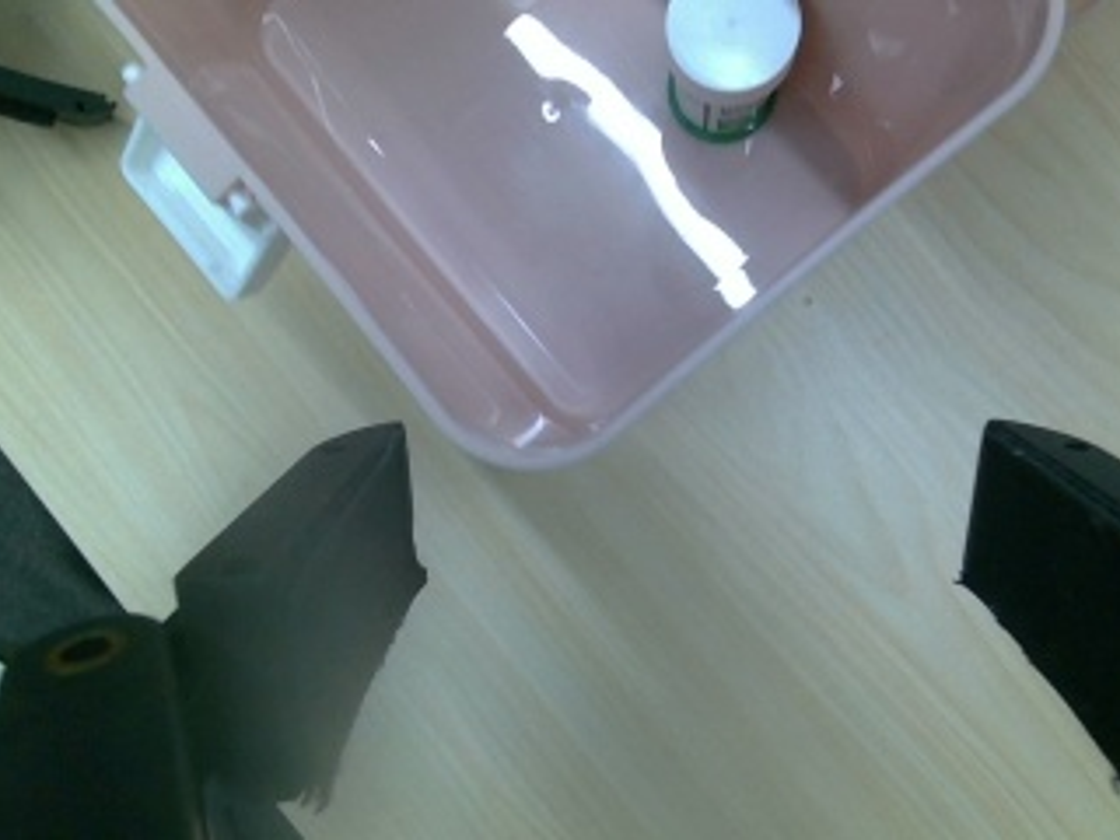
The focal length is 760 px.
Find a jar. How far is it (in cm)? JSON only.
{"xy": [729, 64], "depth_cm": 22.3}
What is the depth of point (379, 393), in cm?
29.0
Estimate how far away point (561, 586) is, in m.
0.288
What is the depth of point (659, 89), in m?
0.280
